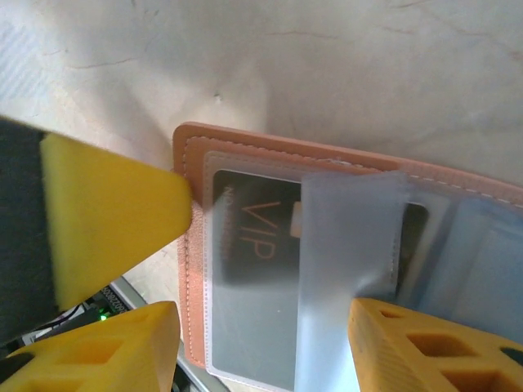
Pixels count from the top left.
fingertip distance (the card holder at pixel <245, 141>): 5 cm
